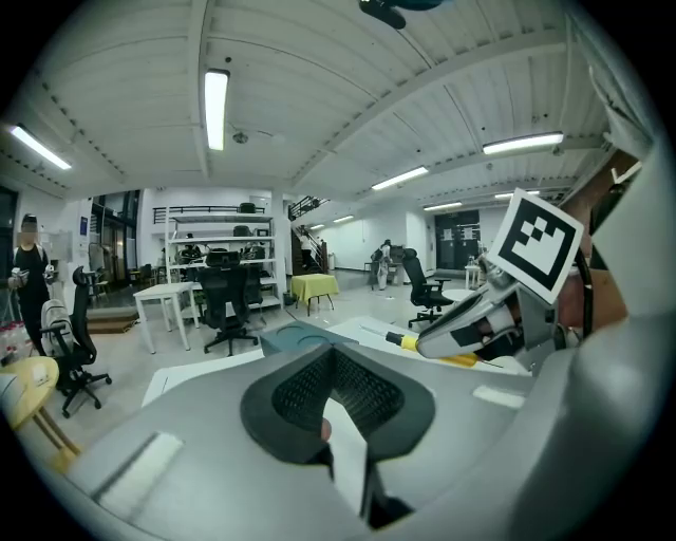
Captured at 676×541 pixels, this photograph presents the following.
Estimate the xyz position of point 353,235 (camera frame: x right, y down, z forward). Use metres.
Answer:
(0.771, -1.322, 6.200)

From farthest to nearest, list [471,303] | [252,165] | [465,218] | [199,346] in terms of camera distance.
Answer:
[465,218] > [252,165] > [199,346] > [471,303]

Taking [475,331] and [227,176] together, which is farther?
[227,176]

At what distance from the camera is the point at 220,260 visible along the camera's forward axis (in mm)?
1351

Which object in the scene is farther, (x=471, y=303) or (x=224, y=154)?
(x=224, y=154)

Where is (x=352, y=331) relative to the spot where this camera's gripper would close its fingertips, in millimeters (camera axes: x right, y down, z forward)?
(63, 188, 475)

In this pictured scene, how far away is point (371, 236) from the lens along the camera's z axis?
569.9cm

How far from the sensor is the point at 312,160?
106.91 inches

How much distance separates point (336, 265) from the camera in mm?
7018

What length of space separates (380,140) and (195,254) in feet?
11.93

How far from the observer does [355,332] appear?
22.81 inches

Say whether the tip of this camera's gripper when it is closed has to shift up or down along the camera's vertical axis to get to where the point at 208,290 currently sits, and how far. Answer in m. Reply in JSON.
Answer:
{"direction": "down", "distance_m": 0.159}

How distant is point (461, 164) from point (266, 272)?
4.83 meters

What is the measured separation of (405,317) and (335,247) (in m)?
4.80

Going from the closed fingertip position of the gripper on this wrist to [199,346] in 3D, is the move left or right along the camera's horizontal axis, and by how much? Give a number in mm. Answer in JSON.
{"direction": "left", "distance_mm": 1751}

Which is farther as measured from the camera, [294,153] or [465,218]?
[465,218]

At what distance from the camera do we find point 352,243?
247.60 inches

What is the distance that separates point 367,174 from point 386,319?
3168mm

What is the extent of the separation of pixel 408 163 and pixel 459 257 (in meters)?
4.40

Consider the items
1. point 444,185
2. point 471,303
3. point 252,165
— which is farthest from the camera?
point 444,185

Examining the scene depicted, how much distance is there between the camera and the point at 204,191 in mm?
5649

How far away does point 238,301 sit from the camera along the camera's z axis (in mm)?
1582

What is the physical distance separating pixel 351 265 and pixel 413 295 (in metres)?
4.32

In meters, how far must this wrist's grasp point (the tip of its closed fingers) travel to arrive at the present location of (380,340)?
0.47

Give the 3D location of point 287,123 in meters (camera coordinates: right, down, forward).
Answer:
(-0.629, -1.996, 1.690)

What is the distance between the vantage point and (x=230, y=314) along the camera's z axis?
1.48m

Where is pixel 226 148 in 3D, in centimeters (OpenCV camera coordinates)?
(-176.8, -198.4, 196.2)
